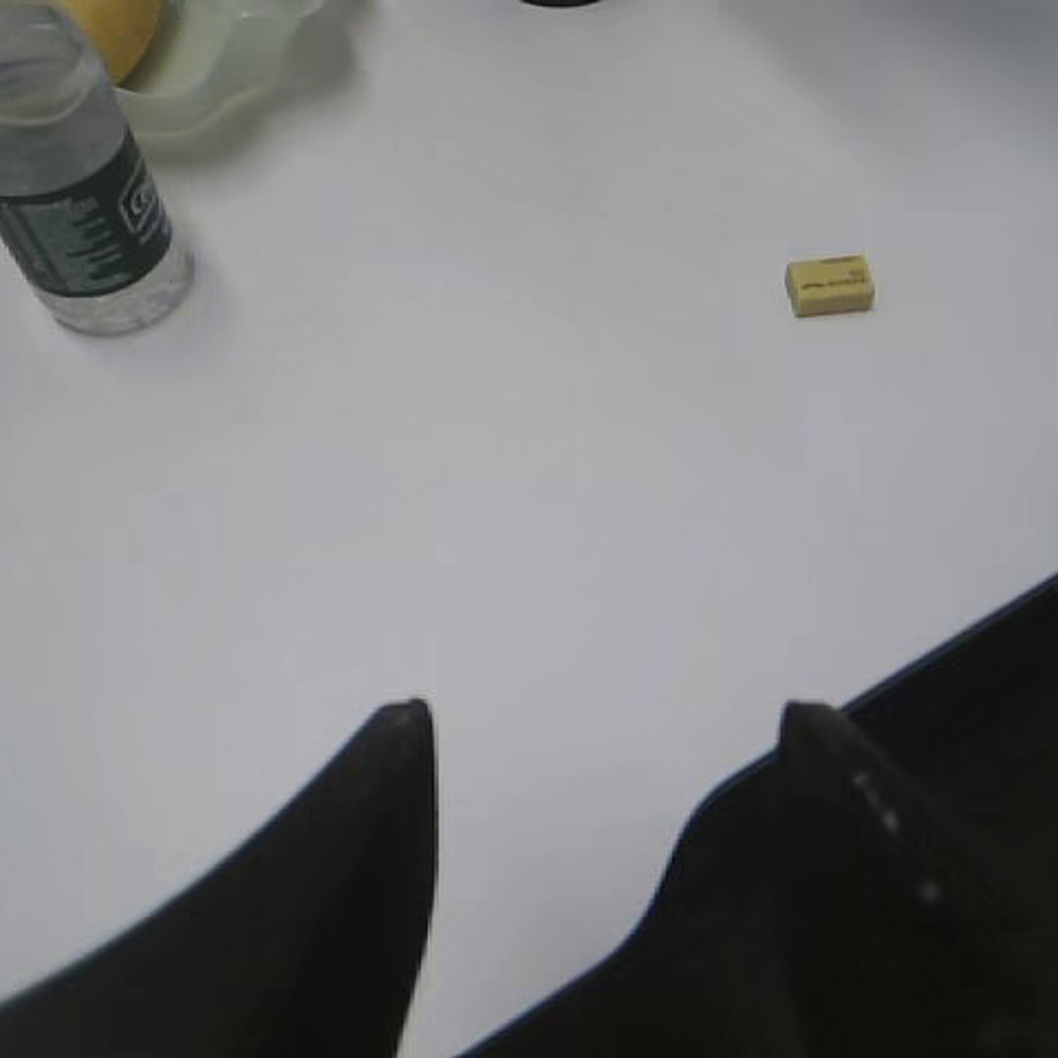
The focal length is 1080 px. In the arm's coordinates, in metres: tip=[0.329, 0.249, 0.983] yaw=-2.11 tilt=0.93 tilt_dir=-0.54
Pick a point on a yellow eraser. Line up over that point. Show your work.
Yellow eraser: pixel (834, 285)
Going straight down, the gripper lands at: (580, 1034)
Error right in the image ~ 0.100 m
Error up in the image ~ 0.272 m
Image right, in the arm's axes = (cos(yaw), sin(yaw)) = (cos(-2.11), sin(-2.11)) = (-0.513, -0.858)
Image up, in the arm's axes = (-sin(yaw), cos(yaw)) = (0.858, -0.513)
Move = error right * image right + error up * image up = 0.100 * (-0.513, -0.858) + 0.272 * (0.858, -0.513) = (0.182, -0.225) m
Goal = tip + move = (0.329, 0.249) + (0.182, -0.225) = (0.511, 0.024) m
Distance to move = sqrt(0.182**2 + (-0.225)**2) = 0.289 m
Lined up already (within 0.02 m)? 0.289 >= 0.02, so no
